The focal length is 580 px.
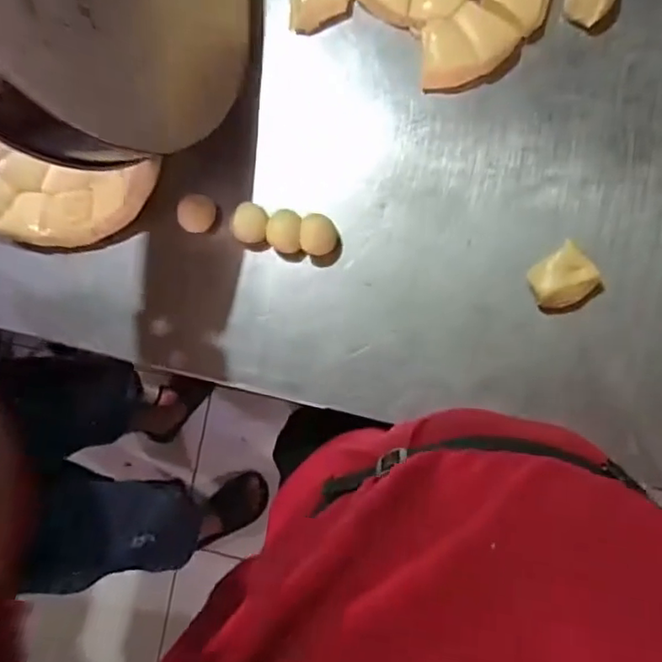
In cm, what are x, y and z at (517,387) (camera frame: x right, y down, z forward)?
(16.4, 5.0, 50.5)

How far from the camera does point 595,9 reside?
1.710ft

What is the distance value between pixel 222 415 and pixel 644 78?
1159 millimetres

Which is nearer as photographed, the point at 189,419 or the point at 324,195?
the point at 324,195

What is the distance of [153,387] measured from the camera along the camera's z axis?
54.06 inches

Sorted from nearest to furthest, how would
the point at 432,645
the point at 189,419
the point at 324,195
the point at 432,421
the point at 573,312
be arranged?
the point at 432,645 → the point at 432,421 → the point at 573,312 → the point at 324,195 → the point at 189,419

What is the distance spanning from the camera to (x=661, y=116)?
1.712 ft

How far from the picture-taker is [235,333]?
0.552 m

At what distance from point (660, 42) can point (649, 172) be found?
0.126 meters

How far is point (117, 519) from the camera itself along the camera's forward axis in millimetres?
839

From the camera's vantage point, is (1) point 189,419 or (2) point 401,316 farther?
(1) point 189,419

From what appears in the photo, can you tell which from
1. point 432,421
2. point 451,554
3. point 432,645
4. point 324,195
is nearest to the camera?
point 432,645

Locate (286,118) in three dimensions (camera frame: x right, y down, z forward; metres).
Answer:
(-0.044, -0.211, 0.578)

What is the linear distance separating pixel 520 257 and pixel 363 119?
0.203 m

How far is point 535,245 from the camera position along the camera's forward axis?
518mm

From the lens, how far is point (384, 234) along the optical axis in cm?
54.7

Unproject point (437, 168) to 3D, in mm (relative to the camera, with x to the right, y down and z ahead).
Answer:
(100, -153, 545)

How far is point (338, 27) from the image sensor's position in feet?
1.878

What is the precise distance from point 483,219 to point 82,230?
0.381m

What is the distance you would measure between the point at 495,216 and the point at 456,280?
2.70 inches

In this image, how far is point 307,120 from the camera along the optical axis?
0.576m

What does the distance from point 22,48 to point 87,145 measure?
8.6 centimetres

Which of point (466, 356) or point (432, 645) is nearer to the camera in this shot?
point (432, 645)
